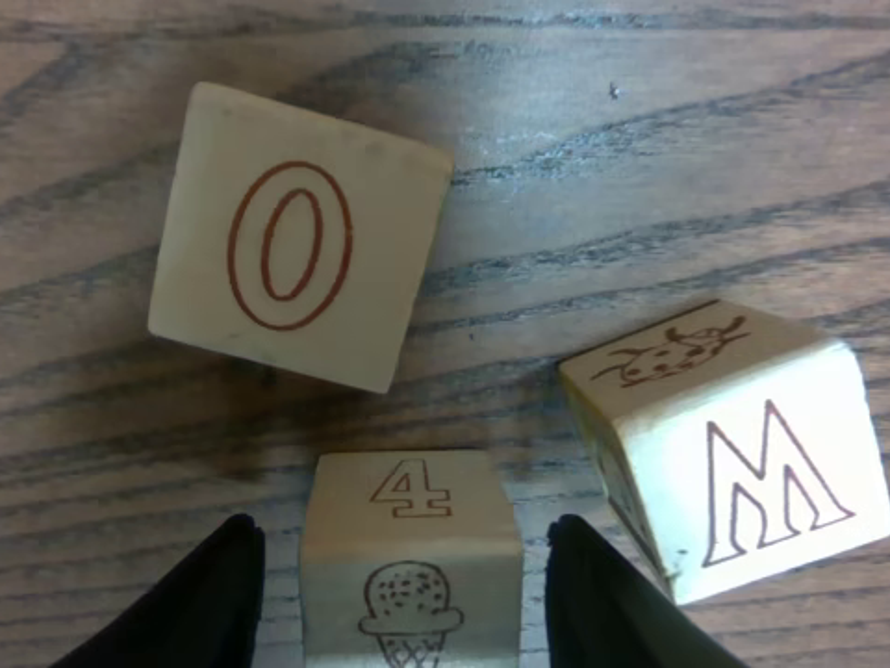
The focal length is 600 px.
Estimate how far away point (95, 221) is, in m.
0.098
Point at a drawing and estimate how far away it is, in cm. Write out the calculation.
Pixel: (408, 620)
Edge pixels: (368, 614), (462, 614)
Apparent size = 462 - 368 = 94 px
Physical size: about 1.3 cm
Distance from the camera = focal length * physical size / apparent size = 600 * 1.3 / 94 = 8.3 cm
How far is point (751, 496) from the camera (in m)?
0.077
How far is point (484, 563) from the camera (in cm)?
7.9
